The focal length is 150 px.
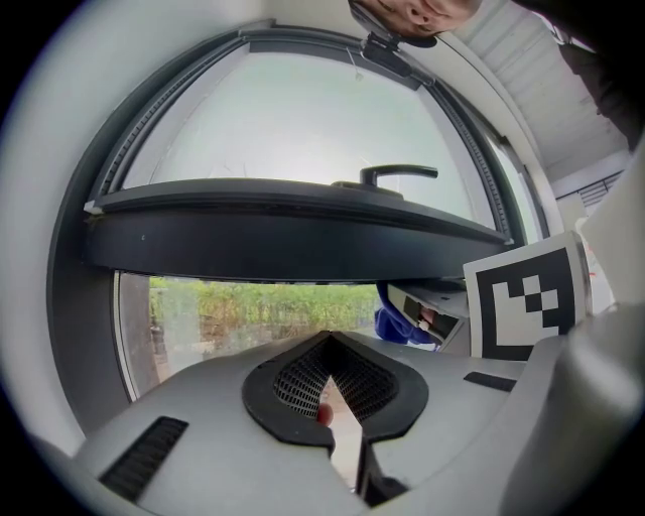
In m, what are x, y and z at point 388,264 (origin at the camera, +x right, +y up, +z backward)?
(0.064, -0.012, -0.150)

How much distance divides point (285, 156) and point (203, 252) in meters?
0.200

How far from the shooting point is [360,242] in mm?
143

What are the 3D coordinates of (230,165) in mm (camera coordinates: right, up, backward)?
(-159, 143, -203)

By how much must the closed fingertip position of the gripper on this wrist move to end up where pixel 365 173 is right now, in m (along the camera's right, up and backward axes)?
(0.050, 0.173, -0.100)

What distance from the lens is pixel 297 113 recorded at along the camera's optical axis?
0.795ft

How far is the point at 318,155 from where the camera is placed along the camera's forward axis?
0.233 meters

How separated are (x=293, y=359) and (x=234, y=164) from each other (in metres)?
0.278

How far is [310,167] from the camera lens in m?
0.227

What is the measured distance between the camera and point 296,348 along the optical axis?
0.079 m

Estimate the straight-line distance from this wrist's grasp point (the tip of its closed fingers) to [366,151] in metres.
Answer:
0.297

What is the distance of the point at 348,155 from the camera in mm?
245

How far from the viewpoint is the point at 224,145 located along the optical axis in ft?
0.674

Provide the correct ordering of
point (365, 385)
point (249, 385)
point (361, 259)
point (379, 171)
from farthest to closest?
1. point (379, 171)
2. point (361, 259)
3. point (365, 385)
4. point (249, 385)

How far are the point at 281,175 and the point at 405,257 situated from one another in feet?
0.689

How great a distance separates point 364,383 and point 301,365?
36 mm

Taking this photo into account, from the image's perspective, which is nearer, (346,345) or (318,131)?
(346,345)

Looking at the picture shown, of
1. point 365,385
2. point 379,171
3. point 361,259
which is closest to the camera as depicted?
point 365,385

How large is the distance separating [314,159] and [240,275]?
0.216 m

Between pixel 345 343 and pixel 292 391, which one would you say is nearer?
pixel 292 391

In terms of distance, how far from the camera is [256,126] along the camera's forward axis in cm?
22.2

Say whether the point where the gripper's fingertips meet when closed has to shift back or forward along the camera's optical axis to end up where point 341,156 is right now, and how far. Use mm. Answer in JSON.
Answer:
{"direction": "forward", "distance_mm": 132}

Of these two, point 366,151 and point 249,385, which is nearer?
point 249,385

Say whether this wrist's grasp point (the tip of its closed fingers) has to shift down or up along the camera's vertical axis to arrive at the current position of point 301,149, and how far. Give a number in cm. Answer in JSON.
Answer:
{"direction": "up", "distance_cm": 23.2}

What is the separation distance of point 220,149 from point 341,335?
329 mm

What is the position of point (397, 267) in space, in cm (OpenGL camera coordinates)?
(7.5, -1.6, -15.2)

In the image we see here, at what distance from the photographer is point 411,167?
0.652 ft
